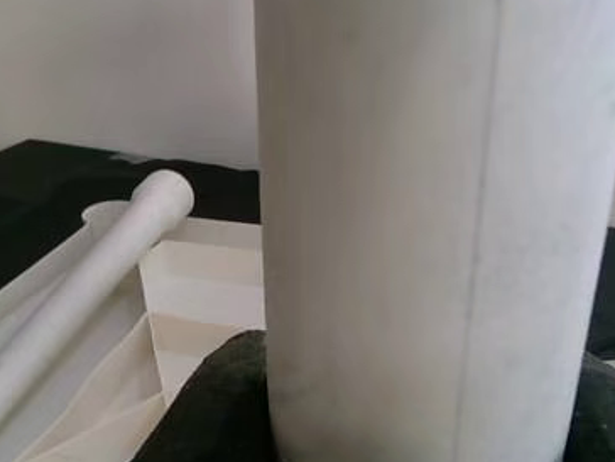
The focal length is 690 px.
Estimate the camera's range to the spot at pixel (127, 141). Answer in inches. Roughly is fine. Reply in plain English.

The distance between the lens and the spot at pixel (127, 141) is 33 in.

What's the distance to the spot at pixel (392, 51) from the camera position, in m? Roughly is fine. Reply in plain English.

Measured from the camera, the spot at pixel (392, 51) is 0.05 m away.

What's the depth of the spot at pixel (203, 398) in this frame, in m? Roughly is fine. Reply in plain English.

The depth of the spot at pixel (203, 398) is 0.07 m.

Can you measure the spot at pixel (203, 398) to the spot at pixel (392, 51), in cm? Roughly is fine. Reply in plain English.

The real-world distance between the spot at pixel (203, 398) and the spot at pixel (392, 51) is approximately 4 cm.

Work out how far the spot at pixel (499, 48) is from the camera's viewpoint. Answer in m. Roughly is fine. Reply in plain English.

The camera is separated from the spot at pixel (499, 48) by 0.05 m.

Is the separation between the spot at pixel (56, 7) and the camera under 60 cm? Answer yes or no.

no

